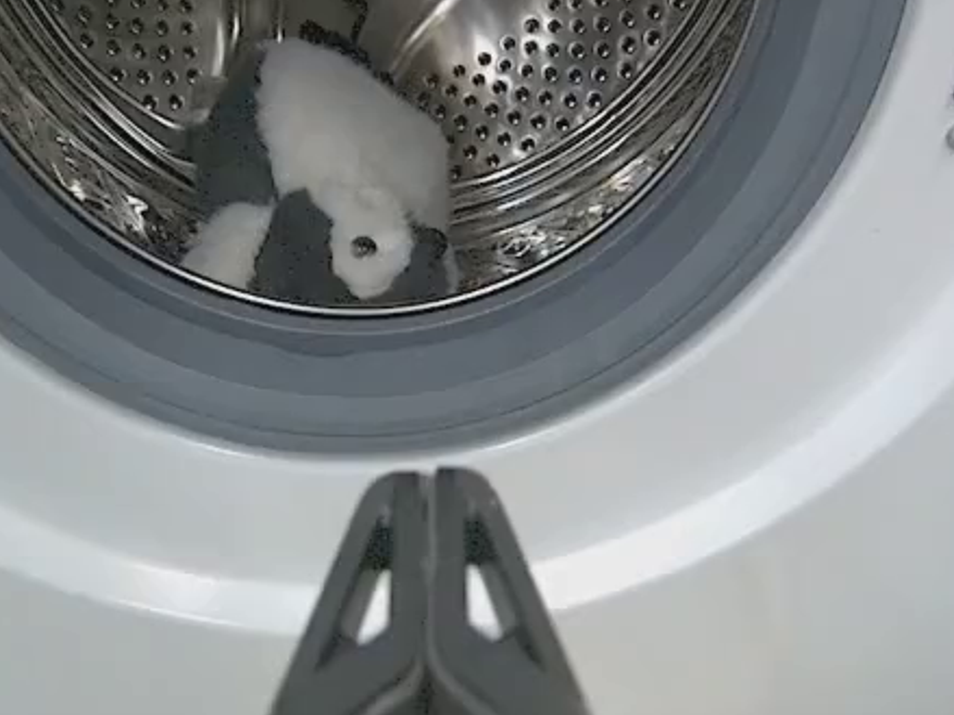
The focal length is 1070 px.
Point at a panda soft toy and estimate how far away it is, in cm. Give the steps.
Position in the image: (322, 172)
Edges: (196, 165), (448, 165)
Apparent size = 448 - 196 = 252 px
Real size ≈ 14.0 cm
Distance = focal length × real size / apparent size = 1070 × 14.0 / 252 = 59.4 cm
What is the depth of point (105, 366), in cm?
38.4
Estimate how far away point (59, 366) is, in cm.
38.3
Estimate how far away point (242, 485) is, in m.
0.417
